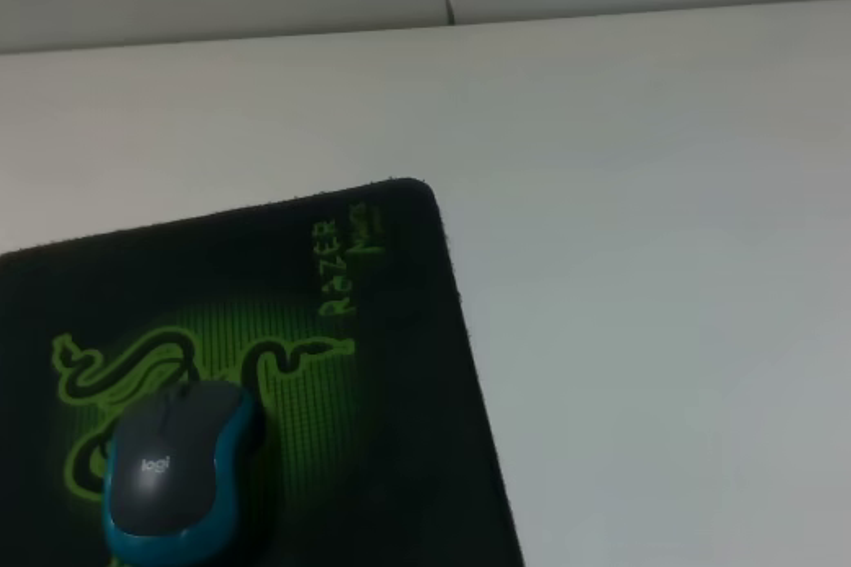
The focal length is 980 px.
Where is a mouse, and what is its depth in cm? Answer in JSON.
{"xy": [180, 445], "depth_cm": 40.2}
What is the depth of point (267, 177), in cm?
55.9
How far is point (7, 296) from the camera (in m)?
0.521
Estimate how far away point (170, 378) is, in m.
0.474
